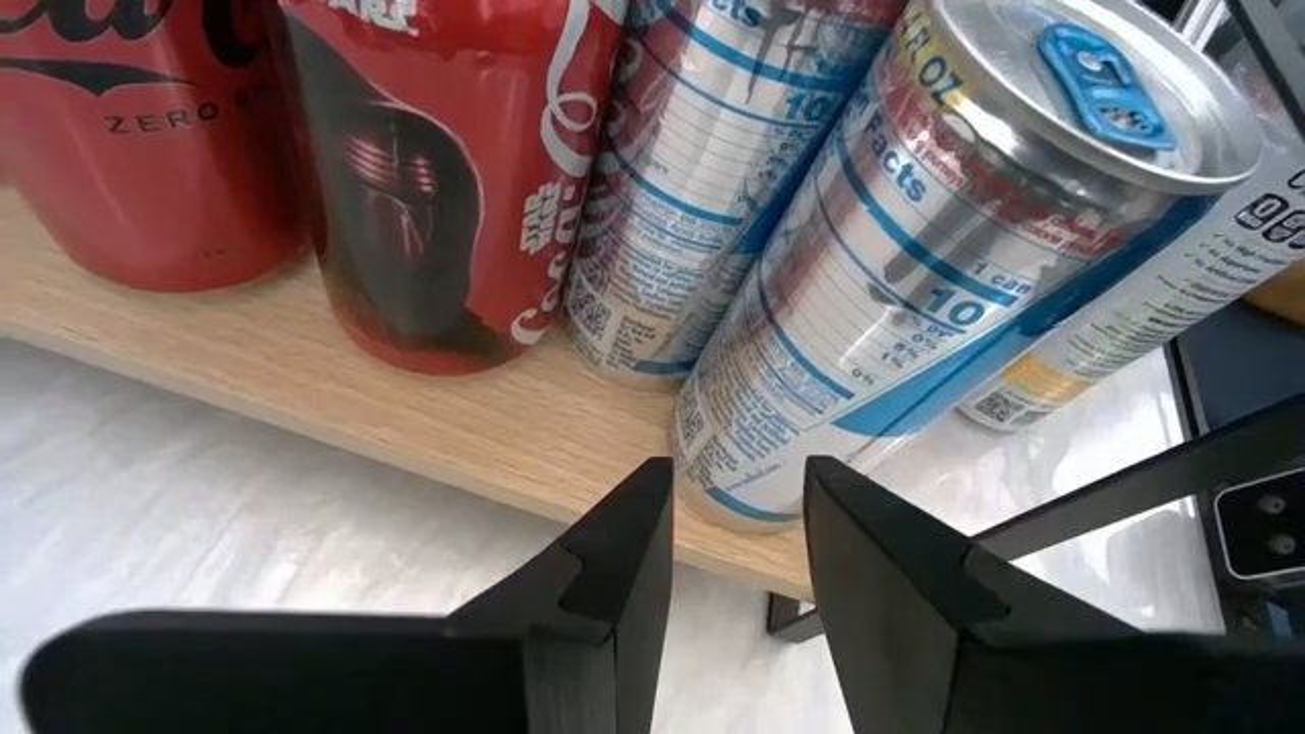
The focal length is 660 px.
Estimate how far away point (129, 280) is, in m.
0.169
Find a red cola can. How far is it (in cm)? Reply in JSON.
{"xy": [451, 90], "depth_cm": 10.4}
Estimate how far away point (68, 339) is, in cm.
16.6
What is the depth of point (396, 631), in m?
0.035
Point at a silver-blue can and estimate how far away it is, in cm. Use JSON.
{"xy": [741, 70], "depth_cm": 11.1}
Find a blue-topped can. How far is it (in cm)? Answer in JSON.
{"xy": [1045, 135], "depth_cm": 8.3}
